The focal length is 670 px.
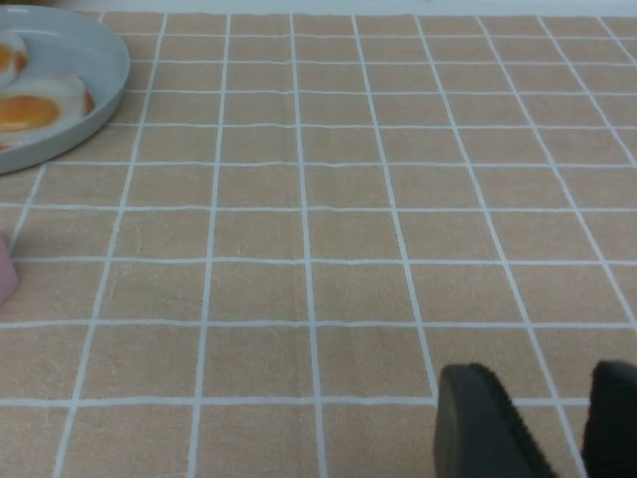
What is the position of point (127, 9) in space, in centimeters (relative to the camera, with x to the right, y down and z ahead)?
(-14.8, -17.8, 51.5)

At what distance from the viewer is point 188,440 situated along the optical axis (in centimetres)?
24.7

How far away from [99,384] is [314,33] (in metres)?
0.33

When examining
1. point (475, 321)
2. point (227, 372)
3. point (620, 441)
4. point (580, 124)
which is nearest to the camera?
point (620, 441)

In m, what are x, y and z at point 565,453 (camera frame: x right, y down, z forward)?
(0.092, 0.080, 0.256)

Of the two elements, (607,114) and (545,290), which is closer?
(545,290)

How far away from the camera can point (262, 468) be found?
241mm

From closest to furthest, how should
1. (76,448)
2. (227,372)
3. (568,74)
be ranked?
(76,448)
(227,372)
(568,74)

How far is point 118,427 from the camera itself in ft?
0.82

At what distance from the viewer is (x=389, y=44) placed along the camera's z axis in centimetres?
49.6

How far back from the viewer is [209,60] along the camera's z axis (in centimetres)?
46.4

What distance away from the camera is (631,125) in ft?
1.42

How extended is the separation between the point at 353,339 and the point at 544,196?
0.15 m

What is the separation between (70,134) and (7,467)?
0.626 feet

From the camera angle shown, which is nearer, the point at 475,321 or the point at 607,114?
the point at 475,321

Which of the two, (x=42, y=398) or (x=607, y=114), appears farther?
(x=607, y=114)

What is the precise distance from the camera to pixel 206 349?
279mm

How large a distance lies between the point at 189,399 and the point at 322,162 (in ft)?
0.56

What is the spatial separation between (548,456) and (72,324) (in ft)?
0.65

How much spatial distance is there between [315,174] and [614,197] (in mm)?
162

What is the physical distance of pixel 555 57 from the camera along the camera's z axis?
0.49 meters

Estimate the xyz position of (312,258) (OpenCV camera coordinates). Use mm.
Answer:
(-3, 10, 324)

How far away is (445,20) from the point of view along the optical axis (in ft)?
1.74
